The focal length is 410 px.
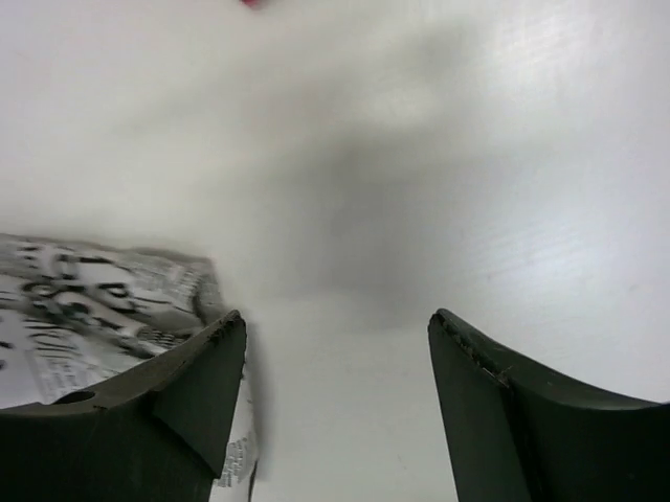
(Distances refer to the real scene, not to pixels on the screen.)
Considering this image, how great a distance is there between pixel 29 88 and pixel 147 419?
0.28m

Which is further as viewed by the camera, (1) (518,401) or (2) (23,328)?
(2) (23,328)

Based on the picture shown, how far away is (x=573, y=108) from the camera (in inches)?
7.37

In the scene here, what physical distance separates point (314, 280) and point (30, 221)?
0.21 m

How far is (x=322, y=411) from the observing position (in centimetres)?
29.7

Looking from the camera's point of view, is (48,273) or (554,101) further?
(48,273)

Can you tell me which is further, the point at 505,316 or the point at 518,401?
the point at 505,316

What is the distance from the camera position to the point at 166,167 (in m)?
0.25

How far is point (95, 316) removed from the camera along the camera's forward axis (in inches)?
11.15

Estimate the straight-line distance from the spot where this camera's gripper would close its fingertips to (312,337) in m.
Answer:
0.13

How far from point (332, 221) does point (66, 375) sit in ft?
0.78

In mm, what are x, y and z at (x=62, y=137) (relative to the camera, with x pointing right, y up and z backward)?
(-178, 77, -261)

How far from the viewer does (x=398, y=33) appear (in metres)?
0.20

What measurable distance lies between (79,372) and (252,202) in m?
0.19

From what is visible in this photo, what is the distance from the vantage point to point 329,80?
0.691 feet

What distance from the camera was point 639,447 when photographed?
48 millimetres

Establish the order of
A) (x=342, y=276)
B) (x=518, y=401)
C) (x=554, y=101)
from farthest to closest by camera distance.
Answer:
(x=342, y=276) > (x=554, y=101) > (x=518, y=401)

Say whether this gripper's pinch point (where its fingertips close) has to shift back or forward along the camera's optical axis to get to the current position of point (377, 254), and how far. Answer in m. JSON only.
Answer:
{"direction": "forward", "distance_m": 0.090}

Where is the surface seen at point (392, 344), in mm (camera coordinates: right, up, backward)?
(34, -55, -260)

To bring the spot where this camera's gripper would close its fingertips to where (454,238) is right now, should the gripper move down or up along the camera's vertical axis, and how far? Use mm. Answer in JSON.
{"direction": "up", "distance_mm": 33}

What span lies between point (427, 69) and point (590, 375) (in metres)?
0.19

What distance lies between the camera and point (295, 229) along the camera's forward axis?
0.24 metres

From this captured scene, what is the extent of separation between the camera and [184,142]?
243 millimetres

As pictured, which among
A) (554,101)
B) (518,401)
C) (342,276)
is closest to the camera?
(518,401)

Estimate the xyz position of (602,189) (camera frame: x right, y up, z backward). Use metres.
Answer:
(0.128, 0.033, -0.198)

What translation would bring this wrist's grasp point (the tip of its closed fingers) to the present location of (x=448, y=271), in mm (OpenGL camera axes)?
(64, 15, -83)

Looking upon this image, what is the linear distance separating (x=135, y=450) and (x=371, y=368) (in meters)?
0.21
